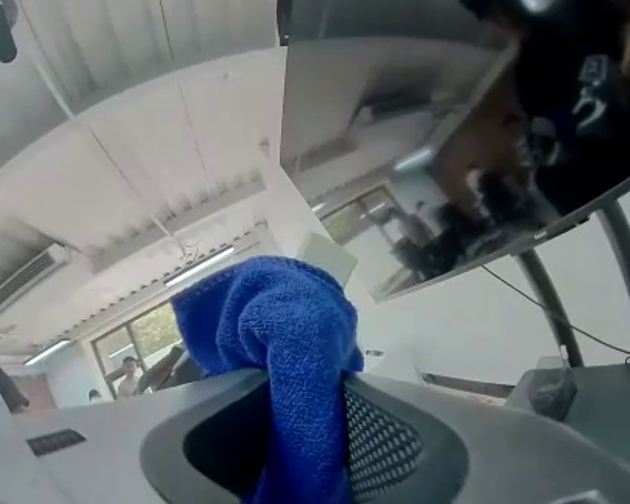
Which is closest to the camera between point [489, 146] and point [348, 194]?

point [489, 146]

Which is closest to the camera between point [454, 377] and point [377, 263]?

point [377, 263]

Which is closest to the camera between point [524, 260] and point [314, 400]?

point [314, 400]

